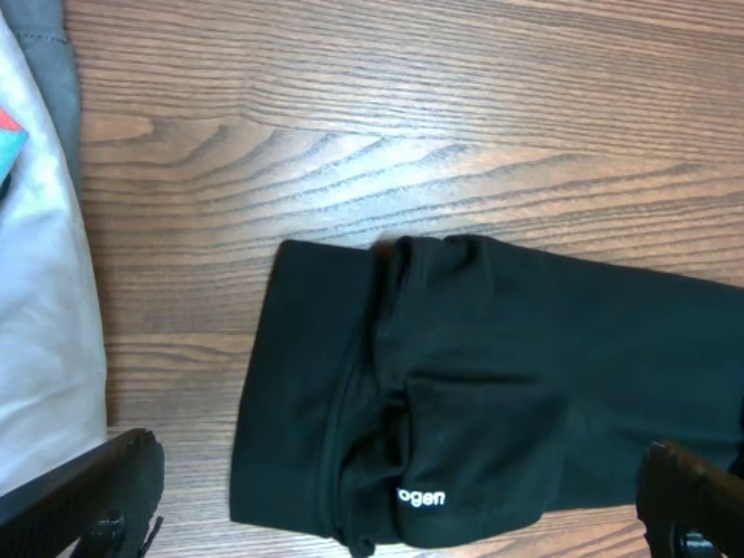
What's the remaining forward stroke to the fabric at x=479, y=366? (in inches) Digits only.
8.1
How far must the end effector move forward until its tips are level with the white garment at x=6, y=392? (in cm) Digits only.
10.8
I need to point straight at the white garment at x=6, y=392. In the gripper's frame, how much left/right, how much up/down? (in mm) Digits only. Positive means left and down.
(178, 72)
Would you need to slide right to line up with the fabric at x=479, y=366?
yep
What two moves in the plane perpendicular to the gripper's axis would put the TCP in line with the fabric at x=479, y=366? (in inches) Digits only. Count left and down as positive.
(-2.0, 5.0)
